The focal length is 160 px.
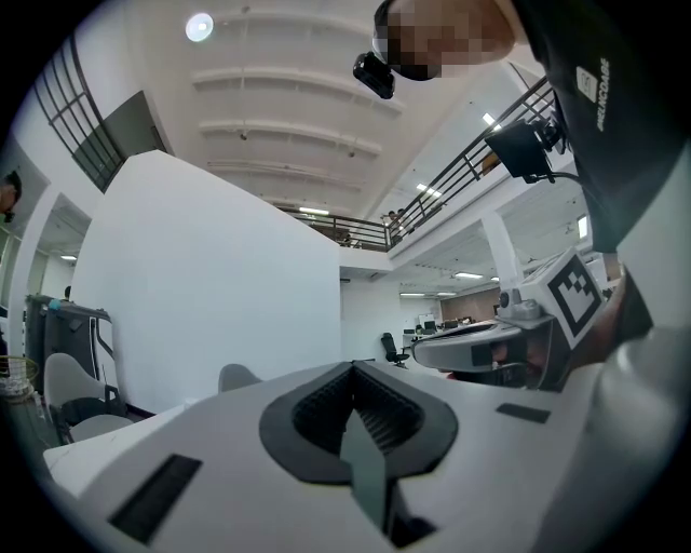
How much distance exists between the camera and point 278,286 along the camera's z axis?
1.46 m

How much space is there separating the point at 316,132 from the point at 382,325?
5736 millimetres

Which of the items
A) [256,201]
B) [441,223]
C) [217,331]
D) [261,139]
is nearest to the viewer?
[217,331]

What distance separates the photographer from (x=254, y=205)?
1.55 m

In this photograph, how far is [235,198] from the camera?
1.49m

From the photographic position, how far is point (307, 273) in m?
1.59

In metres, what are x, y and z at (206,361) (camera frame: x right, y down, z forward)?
(-1.227, 0.710, 1.065)

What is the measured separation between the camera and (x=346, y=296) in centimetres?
450.3

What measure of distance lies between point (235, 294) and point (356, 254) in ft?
8.49

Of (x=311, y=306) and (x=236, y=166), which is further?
(x=236, y=166)

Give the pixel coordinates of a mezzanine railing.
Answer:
(475, 163)

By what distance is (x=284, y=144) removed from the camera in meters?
3.72

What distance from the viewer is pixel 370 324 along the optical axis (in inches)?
178.83

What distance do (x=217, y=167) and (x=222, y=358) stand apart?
593.1 centimetres

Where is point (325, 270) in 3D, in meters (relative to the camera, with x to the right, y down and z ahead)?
(-0.225, -0.102, 1.677)

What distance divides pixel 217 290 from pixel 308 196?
5682 mm

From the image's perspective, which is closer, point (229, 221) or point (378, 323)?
point (229, 221)

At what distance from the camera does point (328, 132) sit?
3428 mm
